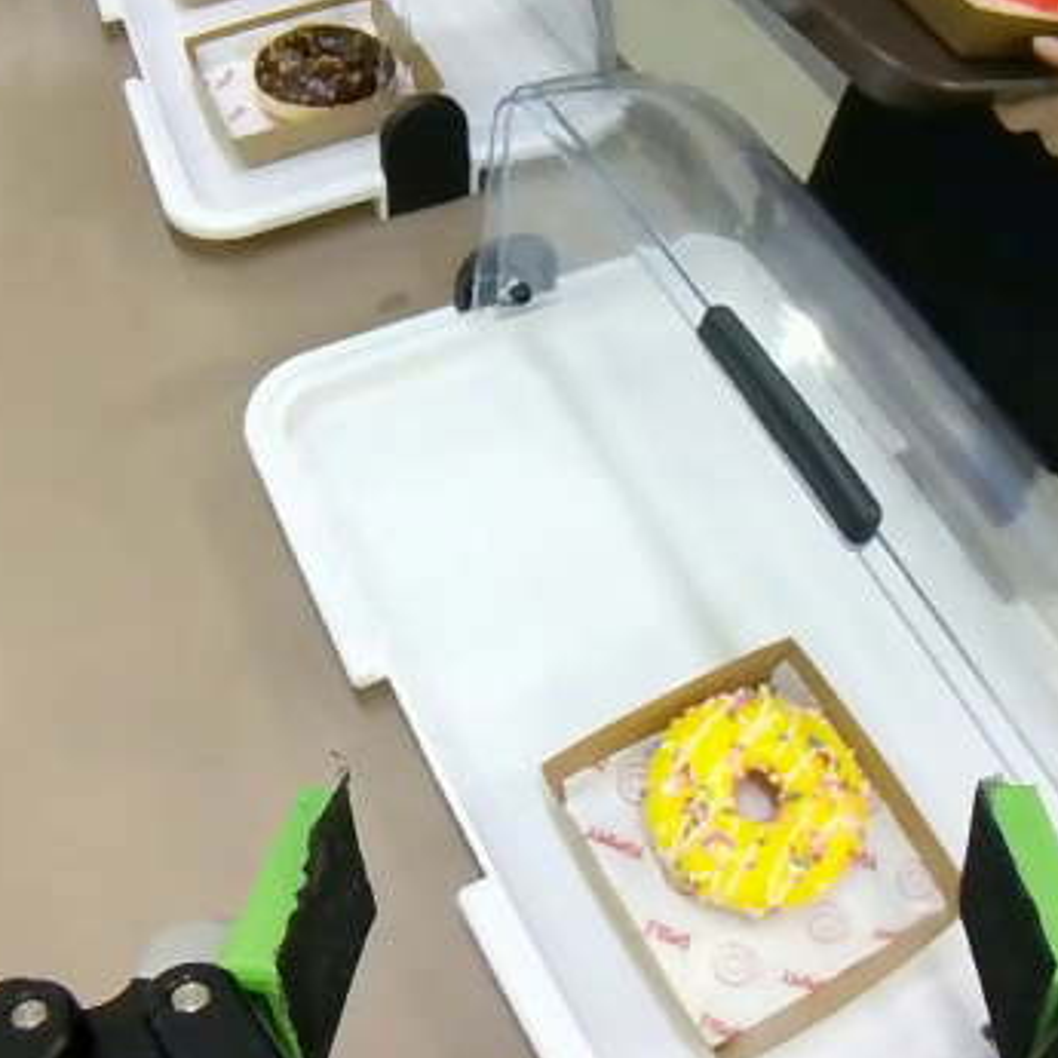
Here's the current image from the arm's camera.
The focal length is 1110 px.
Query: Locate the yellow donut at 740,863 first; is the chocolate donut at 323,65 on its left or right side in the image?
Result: left
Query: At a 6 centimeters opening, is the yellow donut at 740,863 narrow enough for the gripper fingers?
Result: no
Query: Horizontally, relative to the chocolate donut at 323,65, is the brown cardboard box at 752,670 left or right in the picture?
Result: right
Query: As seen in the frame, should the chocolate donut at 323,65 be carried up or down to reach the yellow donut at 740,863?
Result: down
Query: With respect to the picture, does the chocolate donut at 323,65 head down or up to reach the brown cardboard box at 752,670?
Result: down
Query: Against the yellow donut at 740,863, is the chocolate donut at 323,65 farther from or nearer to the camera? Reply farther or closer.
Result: farther
